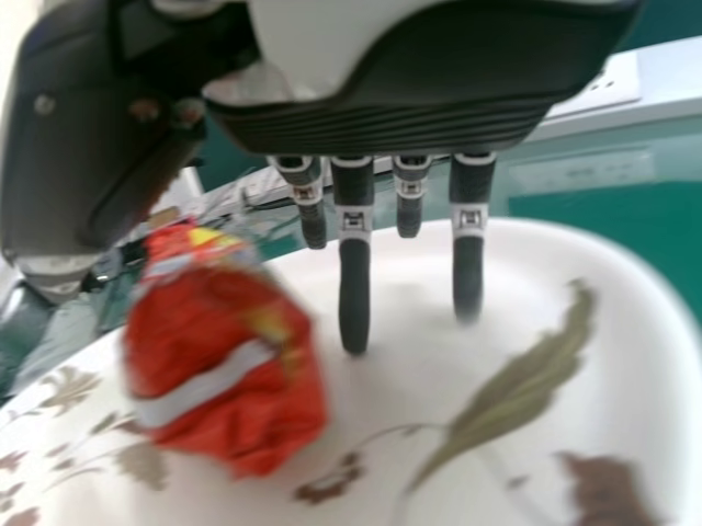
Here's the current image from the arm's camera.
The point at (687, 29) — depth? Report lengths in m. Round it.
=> 0.40 meters
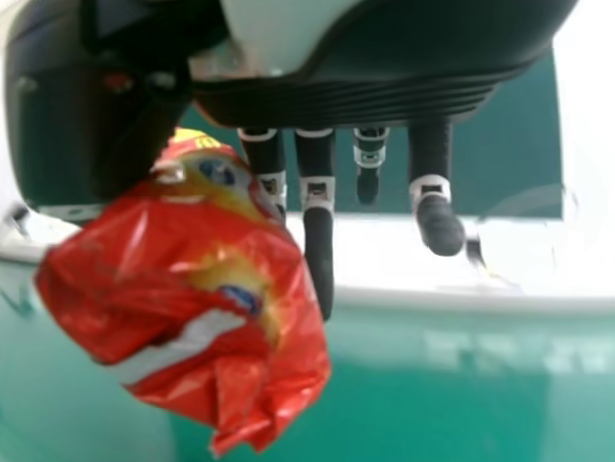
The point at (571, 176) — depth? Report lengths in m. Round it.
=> 0.44 meters
